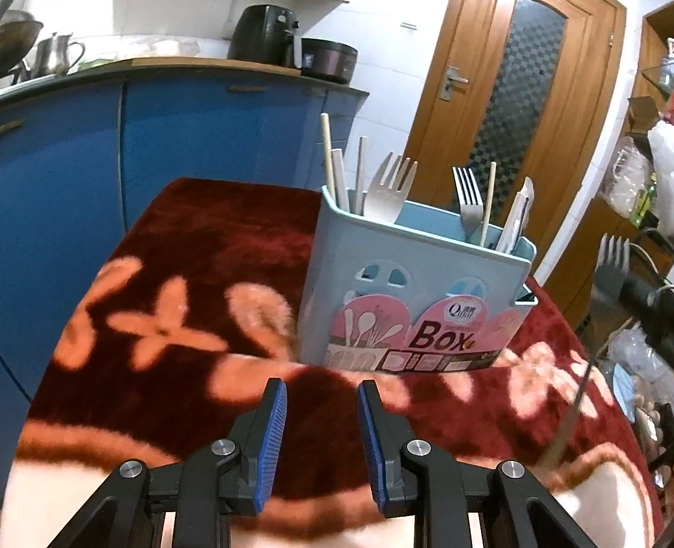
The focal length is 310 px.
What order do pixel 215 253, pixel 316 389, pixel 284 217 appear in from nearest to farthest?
pixel 316 389 < pixel 215 253 < pixel 284 217

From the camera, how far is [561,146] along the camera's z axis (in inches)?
43.52

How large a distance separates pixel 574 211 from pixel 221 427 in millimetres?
1668

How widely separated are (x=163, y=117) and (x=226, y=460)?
679 mm

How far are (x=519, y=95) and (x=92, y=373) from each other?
1660mm

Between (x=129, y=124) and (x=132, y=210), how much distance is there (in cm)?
19.3

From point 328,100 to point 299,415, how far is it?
49.06 inches

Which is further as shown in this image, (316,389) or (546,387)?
(546,387)

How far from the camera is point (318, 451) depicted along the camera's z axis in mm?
159

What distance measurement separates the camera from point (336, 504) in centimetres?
13.4

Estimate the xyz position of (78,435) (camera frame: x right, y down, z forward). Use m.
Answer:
(-0.153, 0.090, 0.117)

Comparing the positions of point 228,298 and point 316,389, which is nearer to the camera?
point 316,389

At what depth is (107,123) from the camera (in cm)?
40.4

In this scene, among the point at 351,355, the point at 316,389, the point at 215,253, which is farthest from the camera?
the point at 215,253

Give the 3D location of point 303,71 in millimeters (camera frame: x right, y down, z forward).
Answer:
(-135, -914, 1179)

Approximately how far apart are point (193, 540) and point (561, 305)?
1.414 m

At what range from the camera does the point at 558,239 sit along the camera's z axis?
1.281m

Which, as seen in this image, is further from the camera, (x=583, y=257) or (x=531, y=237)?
(x=531, y=237)

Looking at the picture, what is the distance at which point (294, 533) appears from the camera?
0.382 ft

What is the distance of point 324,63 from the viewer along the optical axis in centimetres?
115.2

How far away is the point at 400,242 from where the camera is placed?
6.72 inches

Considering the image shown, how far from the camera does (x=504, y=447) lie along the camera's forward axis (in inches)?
7.18

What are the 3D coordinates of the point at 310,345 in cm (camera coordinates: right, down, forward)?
(-1.9, 5.0, 21.5)
